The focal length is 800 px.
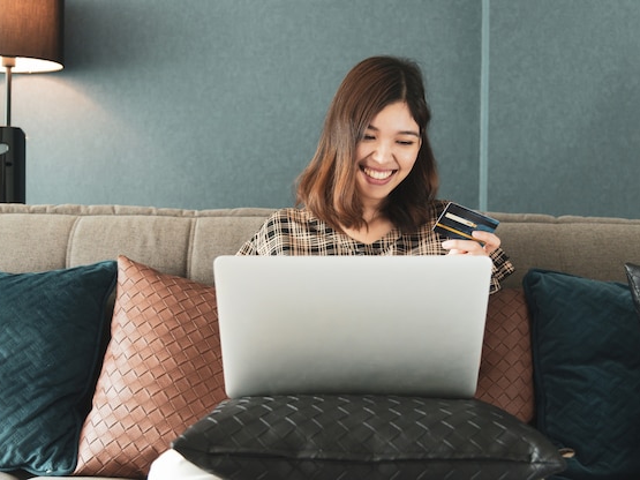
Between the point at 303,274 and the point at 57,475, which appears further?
the point at 57,475

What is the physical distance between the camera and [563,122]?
263cm

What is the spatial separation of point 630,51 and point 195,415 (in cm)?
193

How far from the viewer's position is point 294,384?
44.0 inches

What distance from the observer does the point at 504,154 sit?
2648 mm

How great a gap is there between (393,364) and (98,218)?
41.4 inches

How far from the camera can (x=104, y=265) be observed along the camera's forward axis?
1.74 m

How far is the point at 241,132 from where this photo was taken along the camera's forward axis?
110 inches

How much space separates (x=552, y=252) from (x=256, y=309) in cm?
97

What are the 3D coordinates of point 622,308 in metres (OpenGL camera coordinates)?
(0.59, -0.13, -1.56)

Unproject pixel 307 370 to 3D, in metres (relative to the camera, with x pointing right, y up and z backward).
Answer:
(-0.02, -0.18, -1.10)

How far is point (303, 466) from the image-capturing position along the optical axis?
3.33ft

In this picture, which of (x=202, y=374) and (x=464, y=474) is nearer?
(x=464, y=474)

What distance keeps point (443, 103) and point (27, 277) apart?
159 cm

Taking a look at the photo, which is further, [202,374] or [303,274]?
[202,374]

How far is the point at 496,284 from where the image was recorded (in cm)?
170

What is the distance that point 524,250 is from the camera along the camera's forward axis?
1.81 meters

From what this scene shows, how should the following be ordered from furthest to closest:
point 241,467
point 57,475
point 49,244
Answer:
point 49,244 > point 57,475 > point 241,467

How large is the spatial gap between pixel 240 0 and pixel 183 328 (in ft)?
5.12

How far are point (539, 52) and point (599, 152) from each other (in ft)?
1.27

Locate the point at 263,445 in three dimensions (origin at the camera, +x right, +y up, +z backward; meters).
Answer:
(-0.07, -0.26, -1.01)

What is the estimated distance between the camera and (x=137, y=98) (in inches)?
110

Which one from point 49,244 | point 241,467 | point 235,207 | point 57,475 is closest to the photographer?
point 241,467
